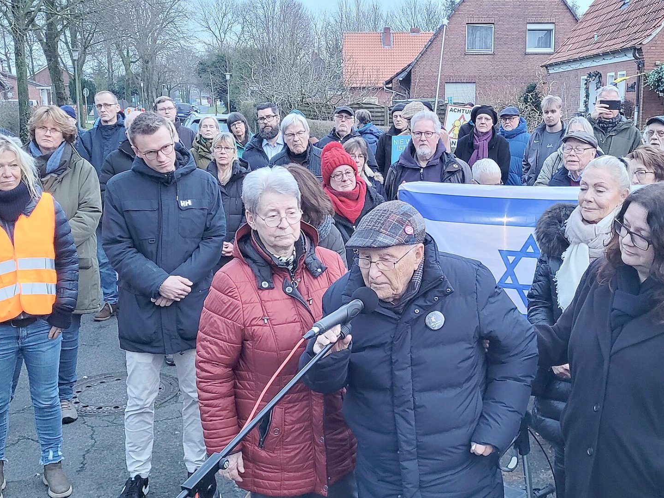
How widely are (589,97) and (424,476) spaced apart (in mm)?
24677

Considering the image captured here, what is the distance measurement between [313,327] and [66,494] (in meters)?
2.91

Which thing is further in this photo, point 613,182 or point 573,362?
point 613,182

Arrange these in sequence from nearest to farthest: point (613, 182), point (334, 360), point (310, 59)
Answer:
1. point (334, 360)
2. point (613, 182)
3. point (310, 59)

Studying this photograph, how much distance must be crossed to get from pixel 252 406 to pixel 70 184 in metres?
3.01

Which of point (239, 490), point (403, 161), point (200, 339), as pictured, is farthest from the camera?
point (403, 161)

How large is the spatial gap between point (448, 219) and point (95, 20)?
2289cm

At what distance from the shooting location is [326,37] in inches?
1149

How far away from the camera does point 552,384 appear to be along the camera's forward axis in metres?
3.11

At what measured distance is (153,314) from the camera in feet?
12.9

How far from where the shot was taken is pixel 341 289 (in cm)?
263

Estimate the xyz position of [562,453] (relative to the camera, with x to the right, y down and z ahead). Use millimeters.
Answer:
(1157, 1029, 3361)

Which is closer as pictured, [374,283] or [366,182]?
[374,283]

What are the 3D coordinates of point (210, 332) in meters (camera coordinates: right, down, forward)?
(-0.53, 0.36, 2.92)

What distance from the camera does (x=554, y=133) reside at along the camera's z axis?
7.89 m

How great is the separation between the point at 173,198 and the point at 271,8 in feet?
124

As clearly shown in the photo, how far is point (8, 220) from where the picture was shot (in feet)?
12.6

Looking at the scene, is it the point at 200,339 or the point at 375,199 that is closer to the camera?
the point at 200,339

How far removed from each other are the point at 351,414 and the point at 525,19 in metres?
38.1

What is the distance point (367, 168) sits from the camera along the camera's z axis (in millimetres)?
6472

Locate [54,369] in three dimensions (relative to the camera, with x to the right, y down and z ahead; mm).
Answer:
(-1697, 734, 4093)

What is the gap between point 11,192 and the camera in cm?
381

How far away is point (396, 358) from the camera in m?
2.50
